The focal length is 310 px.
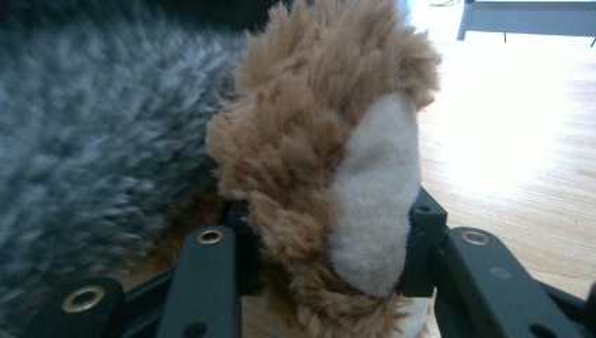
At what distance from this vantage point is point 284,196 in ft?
0.25

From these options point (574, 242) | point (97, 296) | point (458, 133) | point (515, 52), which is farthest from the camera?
point (515, 52)

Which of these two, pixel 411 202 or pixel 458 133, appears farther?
pixel 458 133

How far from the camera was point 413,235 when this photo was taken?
0.08 meters

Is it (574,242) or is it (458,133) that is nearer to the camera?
(574,242)

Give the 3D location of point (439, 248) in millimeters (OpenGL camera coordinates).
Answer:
(35, -19, -74)

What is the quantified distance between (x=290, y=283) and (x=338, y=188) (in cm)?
2.8

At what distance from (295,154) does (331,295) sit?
36 millimetres

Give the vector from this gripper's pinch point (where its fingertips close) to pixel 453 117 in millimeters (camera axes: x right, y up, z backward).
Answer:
(130, 52, -159)

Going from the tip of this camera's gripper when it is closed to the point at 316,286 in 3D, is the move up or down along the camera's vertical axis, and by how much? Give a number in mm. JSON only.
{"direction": "down", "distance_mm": 23}

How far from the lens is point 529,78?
1.056ft

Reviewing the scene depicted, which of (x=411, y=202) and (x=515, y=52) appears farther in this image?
(x=515, y=52)

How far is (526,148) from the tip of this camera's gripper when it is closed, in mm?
204

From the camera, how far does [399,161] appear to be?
7.3cm

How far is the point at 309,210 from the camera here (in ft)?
0.24

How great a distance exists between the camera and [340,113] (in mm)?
72

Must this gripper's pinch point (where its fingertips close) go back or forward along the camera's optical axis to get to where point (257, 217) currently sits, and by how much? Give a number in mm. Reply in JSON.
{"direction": "back", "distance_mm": 37}

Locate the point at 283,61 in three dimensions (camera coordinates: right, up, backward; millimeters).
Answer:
(-4, 28, -79)

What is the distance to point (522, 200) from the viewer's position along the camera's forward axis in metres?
0.19

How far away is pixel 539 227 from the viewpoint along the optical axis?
17.4 centimetres

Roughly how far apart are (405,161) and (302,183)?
2.5 cm

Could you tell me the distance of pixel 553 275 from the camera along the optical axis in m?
0.15

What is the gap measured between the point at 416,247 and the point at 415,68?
0.146 feet

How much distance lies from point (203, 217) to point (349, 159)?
0.05 meters

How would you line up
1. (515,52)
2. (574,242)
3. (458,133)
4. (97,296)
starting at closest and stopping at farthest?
(97,296) → (574,242) → (458,133) → (515,52)

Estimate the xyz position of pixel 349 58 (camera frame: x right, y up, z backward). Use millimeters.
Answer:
(12, 26, -72)

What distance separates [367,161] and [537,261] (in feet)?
0.48
